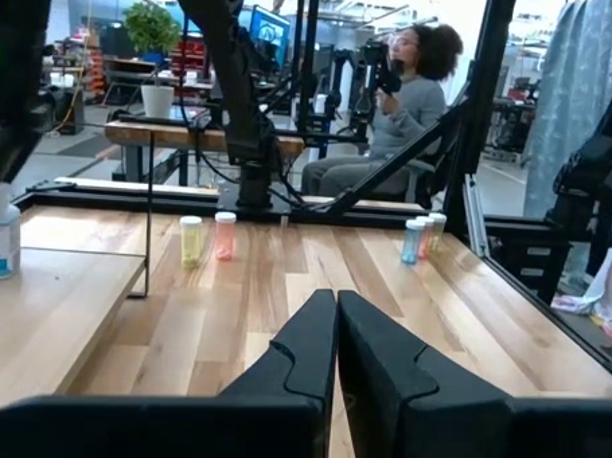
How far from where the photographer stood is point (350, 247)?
694mm

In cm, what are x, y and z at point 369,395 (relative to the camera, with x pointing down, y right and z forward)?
(2.9, 1.1, 7.4)

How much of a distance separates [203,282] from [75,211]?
0.334m

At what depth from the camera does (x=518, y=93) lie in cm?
366.1

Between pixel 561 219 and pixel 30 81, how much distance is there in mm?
858

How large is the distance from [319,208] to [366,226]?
0.298ft

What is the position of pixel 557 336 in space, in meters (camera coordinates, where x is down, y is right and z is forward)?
(0.123, 0.287, 0.494)

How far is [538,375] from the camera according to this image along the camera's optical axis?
0.422m

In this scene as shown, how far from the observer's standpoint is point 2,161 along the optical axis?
13.79 inches

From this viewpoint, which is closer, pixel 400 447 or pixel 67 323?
pixel 400 447

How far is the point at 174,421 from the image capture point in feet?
0.110

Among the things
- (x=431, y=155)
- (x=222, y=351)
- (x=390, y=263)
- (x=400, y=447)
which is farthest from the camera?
(x=431, y=155)

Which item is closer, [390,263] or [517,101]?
[390,263]

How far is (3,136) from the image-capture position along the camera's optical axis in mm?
334

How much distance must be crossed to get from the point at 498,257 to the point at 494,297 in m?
0.260

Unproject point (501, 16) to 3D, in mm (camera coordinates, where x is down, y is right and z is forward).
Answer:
(-332, 304, 681)

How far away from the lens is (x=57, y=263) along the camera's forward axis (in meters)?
0.442

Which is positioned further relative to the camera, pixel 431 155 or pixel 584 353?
pixel 431 155

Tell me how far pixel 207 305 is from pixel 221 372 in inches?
4.70

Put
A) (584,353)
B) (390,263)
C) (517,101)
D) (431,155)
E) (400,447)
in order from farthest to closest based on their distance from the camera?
1. (517,101)
2. (431,155)
3. (390,263)
4. (584,353)
5. (400,447)

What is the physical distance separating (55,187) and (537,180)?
2805 mm

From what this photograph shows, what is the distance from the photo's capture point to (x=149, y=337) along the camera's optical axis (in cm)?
41.7

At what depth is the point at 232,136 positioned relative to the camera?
2.308 feet
